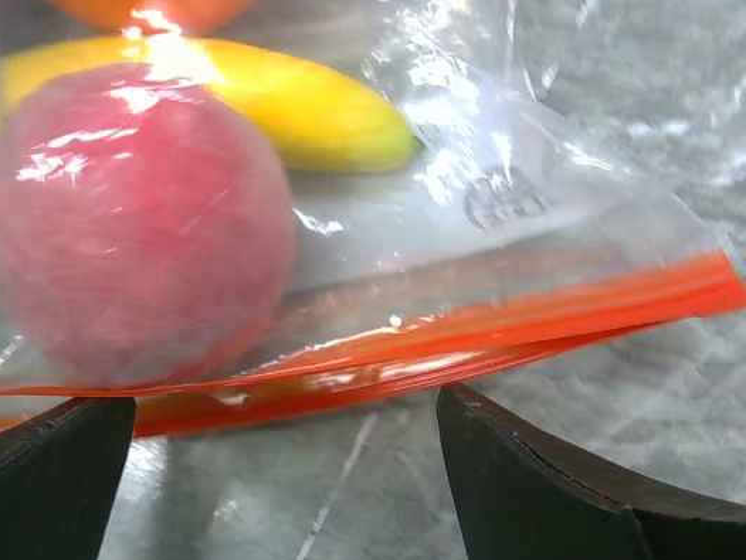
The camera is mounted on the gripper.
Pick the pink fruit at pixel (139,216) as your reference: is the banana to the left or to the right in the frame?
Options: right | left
right
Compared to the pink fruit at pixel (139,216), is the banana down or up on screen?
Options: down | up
up
